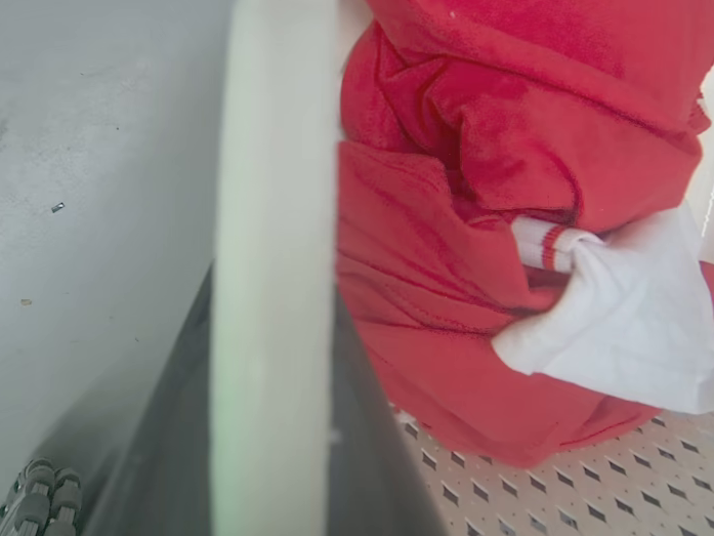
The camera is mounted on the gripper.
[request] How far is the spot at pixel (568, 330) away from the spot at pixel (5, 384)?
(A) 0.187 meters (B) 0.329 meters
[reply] B
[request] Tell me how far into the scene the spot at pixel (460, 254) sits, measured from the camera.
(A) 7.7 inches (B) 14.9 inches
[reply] A
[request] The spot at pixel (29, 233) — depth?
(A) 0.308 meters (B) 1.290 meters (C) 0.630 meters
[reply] A
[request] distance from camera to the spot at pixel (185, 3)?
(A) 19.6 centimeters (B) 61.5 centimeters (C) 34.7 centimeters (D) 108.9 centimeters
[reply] C
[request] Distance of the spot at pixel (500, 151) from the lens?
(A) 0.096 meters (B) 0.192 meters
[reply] B
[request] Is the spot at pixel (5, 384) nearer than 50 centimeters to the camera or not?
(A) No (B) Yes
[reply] B
